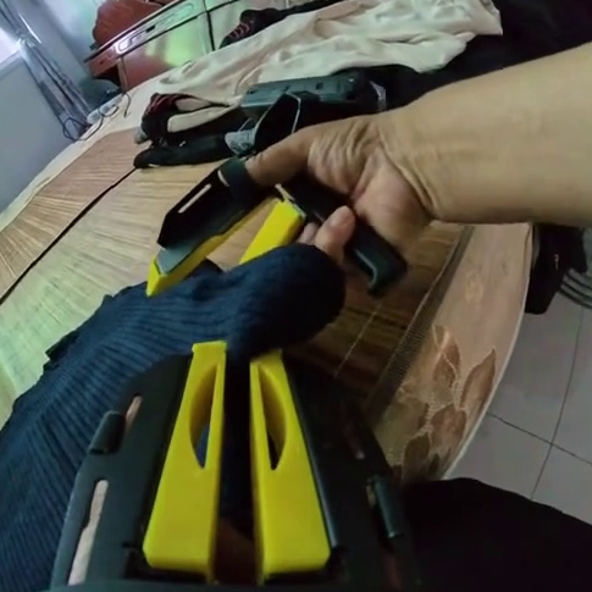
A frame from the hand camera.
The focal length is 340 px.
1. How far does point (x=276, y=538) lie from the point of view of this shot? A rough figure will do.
6 centimeters.
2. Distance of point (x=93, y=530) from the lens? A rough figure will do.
5 centimeters.
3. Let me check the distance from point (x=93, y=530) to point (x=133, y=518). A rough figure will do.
1 centimeter.
